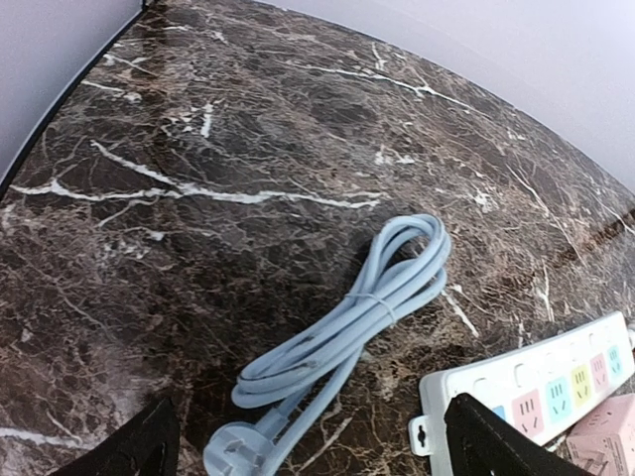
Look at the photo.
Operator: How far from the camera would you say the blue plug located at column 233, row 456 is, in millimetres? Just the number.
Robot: 139
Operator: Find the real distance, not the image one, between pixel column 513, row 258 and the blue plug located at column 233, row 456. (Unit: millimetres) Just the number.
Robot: 289
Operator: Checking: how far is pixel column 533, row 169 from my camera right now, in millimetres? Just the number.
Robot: 378
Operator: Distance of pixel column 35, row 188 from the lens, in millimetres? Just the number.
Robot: 185
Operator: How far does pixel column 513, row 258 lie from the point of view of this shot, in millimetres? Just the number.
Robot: 287
